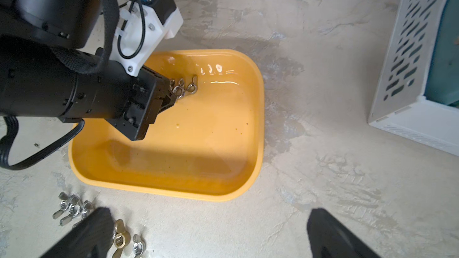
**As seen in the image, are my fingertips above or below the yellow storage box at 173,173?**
The fingertips appear below the yellow storage box at 173,173 in the image.

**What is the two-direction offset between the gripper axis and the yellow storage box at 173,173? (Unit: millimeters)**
It's 54 millimeters to the left and 130 millimeters down in the gripper's frame.

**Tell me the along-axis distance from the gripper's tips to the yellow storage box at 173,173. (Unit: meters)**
0.163 meters more.

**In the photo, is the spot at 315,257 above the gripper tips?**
No.

